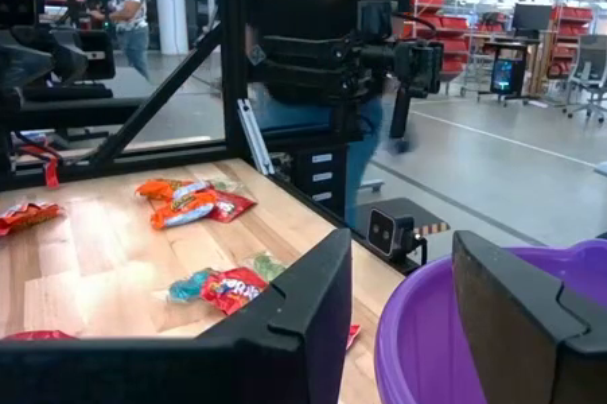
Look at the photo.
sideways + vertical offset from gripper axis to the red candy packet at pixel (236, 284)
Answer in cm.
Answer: 12.7 cm left, 17.5 cm down
